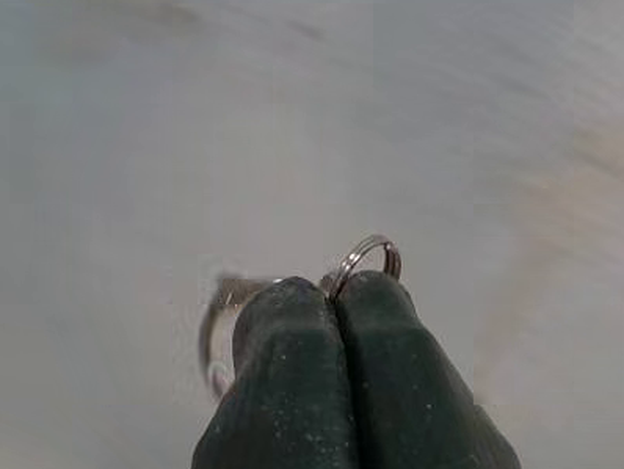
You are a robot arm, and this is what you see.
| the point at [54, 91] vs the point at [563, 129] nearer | the point at [563, 129] |
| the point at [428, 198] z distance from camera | 10.9in |
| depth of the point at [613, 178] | 10.2in |
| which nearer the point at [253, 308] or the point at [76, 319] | the point at [253, 308] |
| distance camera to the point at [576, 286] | 11.1in |
